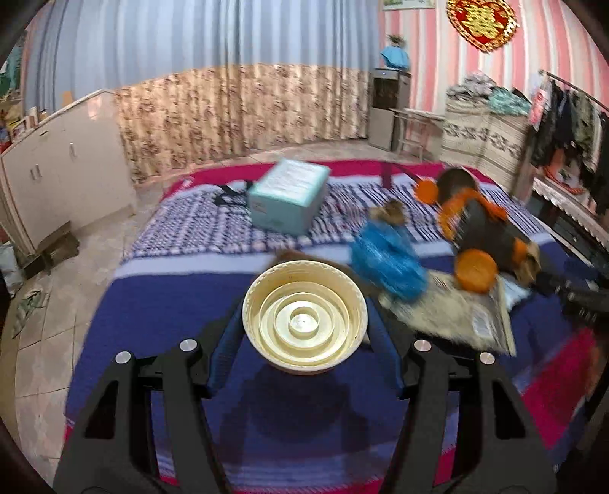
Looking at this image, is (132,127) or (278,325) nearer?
(278,325)

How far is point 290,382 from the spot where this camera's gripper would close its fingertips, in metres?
0.066

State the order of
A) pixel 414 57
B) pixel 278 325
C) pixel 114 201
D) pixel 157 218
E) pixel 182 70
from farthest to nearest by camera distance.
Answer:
1. pixel 414 57
2. pixel 182 70
3. pixel 114 201
4. pixel 157 218
5. pixel 278 325

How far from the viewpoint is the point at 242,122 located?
204.3cm

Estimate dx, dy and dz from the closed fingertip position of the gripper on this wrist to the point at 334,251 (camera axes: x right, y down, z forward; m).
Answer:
(0.033, -0.025, 0.123)

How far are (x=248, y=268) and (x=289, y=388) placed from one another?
0.125 metres

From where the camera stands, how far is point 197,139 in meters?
1.891

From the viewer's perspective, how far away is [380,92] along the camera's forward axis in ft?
7.588

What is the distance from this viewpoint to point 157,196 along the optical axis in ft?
5.204

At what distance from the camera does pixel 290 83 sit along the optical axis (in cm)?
204.4

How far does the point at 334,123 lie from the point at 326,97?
350 millimetres

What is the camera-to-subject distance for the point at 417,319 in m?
0.159

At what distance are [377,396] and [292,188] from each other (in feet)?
0.754

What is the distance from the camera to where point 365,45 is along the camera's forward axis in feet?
6.790

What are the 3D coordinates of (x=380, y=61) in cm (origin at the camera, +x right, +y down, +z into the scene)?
(95.9, -228.2, 220.4)

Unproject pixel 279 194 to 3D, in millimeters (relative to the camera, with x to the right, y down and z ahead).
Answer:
(-28, -53, 260)

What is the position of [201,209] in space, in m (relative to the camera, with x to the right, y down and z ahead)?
(-0.147, -0.047, 0.313)

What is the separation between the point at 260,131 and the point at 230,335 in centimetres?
246.8

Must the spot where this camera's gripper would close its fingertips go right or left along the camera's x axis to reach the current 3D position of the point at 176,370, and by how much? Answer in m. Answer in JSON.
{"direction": "left", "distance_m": 0.039}

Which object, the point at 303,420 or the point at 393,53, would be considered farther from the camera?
the point at 393,53

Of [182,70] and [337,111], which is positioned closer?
[182,70]

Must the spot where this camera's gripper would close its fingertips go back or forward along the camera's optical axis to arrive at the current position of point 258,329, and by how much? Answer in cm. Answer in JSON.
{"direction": "back", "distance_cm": 2.6}

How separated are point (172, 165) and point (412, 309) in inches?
90.47

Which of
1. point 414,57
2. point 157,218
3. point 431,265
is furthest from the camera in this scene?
point 414,57

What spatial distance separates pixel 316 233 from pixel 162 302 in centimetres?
18.5

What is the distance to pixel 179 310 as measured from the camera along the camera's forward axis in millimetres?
185

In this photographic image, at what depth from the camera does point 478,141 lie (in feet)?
4.771
